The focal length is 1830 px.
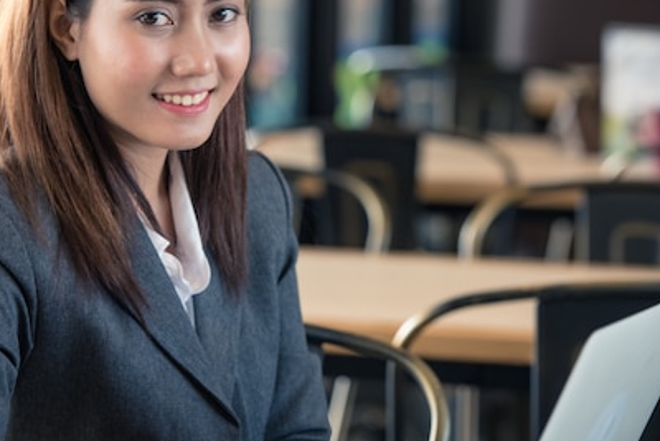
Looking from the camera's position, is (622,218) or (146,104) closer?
(146,104)

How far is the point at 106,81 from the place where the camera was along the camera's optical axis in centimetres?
150

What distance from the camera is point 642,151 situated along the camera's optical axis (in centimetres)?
389

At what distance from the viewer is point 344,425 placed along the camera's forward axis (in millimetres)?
2640

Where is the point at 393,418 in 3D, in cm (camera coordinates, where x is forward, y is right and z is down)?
(211, 7, 23)

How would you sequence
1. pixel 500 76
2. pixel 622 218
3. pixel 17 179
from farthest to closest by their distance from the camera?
pixel 500 76 → pixel 622 218 → pixel 17 179

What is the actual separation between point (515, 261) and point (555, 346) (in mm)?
982

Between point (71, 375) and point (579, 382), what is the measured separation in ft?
1.77

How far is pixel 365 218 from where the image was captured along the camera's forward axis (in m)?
3.70

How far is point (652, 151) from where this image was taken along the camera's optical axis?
3.95 metres

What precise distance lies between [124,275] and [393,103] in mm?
4888

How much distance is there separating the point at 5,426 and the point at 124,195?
0.25 metres

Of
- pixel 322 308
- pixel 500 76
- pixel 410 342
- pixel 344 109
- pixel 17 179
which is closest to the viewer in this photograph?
pixel 17 179

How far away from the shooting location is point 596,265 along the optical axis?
10.0 feet

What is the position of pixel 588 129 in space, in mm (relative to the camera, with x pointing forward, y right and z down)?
(4774, 673, -237)

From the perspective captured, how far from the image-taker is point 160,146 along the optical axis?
5.07 ft

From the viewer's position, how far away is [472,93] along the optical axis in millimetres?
6320

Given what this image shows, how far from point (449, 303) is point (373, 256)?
0.94 m

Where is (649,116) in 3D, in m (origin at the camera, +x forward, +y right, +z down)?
(4.27, 0.74, -0.24)

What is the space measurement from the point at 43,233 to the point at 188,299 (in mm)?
187

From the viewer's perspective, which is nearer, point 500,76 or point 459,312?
point 459,312

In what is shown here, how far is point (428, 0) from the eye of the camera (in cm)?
1003

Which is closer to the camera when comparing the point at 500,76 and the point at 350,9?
the point at 500,76
